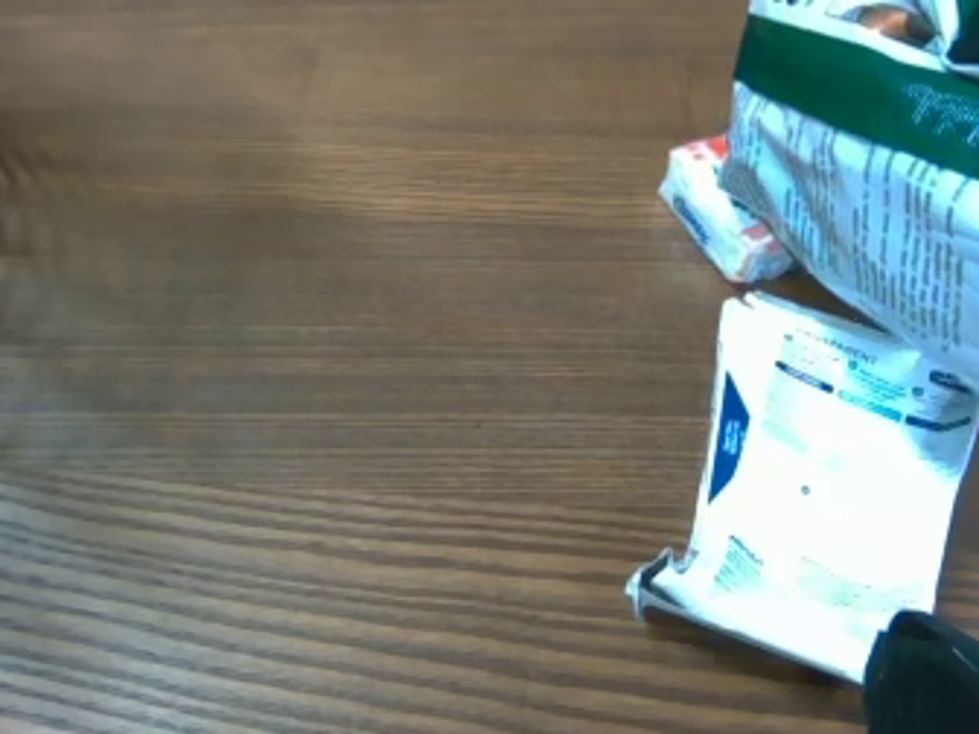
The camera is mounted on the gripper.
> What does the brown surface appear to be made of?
Wood or a wood-effect material
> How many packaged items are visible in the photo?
Three
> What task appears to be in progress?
Picking up or moving packaged goods
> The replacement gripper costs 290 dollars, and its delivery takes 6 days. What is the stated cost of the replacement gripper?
290 dollars
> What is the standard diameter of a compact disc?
12 centimetres
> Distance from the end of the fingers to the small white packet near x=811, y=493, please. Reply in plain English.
Distance from the fingertips to the small white packet near x=811, y=493: 21.3cm.
